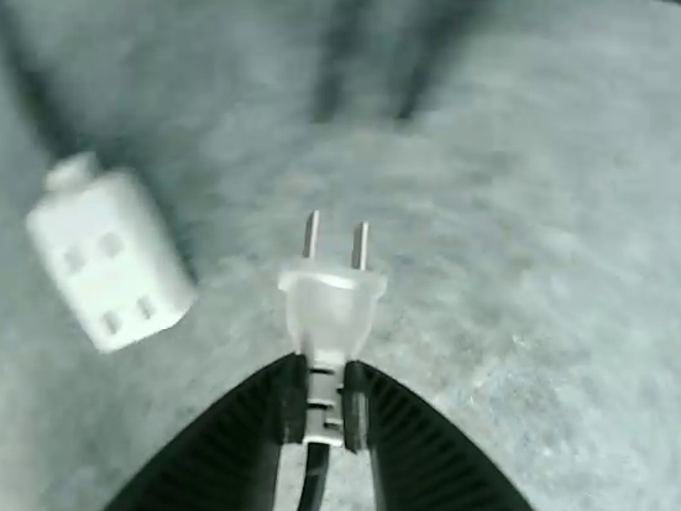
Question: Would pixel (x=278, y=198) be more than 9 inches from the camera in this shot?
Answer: Nope.

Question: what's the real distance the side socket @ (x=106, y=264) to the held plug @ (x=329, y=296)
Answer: 76 millimeters.

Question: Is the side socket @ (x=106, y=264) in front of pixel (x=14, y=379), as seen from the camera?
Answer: Yep.

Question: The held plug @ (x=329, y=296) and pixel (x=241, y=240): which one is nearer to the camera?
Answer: The held plug @ (x=329, y=296).

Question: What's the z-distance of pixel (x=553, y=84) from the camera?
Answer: 174 millimeters.

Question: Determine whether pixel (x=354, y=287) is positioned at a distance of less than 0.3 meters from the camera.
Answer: Yep.

